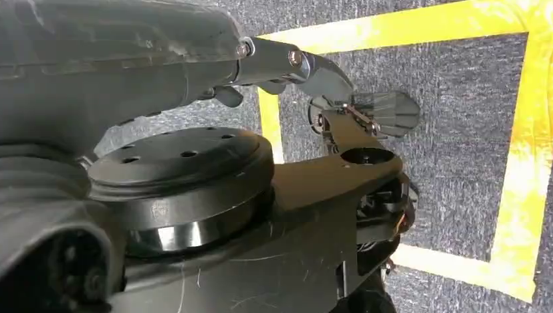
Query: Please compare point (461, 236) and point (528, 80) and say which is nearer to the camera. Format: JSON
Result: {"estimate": "point (528, 80)"}
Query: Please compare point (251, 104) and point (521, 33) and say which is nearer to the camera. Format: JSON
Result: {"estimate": "point (521, 33)"}
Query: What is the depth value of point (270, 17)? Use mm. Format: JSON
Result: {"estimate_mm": 561}
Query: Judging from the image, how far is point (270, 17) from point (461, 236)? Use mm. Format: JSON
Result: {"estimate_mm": 543}
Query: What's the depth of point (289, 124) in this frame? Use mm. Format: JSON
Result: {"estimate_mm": 620}
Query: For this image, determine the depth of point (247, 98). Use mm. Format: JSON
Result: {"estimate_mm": 644}
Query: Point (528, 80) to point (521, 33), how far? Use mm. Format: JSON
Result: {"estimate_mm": 67}
